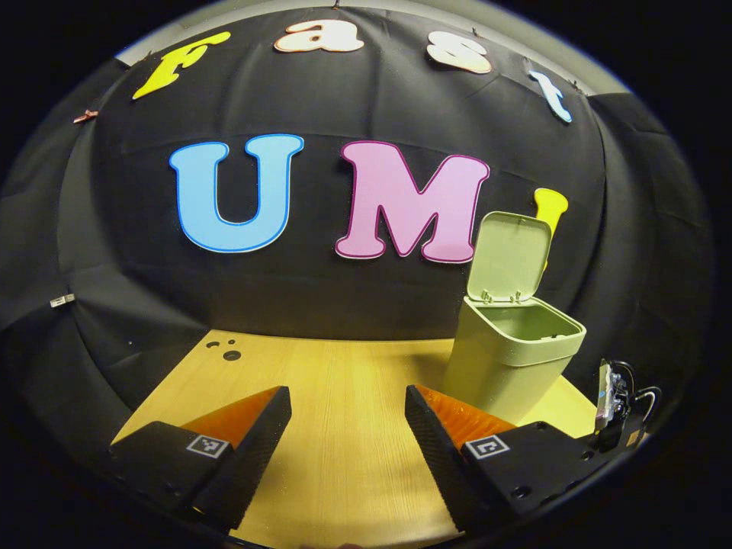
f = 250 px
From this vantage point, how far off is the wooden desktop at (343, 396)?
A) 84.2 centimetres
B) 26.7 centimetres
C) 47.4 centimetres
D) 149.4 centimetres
C
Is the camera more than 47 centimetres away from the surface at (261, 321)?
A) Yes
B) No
A
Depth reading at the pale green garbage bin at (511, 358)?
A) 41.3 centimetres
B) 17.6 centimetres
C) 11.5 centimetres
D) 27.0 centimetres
D
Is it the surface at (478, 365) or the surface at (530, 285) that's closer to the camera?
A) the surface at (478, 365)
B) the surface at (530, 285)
A
